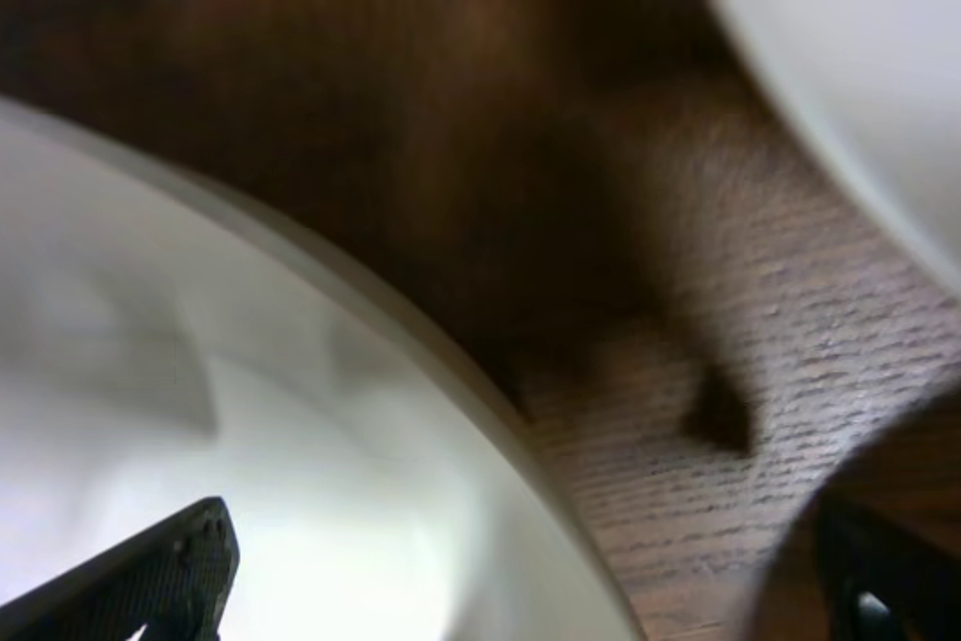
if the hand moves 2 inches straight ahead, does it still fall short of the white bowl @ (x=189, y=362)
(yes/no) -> No.
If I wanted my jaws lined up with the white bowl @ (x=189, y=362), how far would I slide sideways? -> Left: 62 millimetres.
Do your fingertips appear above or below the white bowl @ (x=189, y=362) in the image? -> Below.
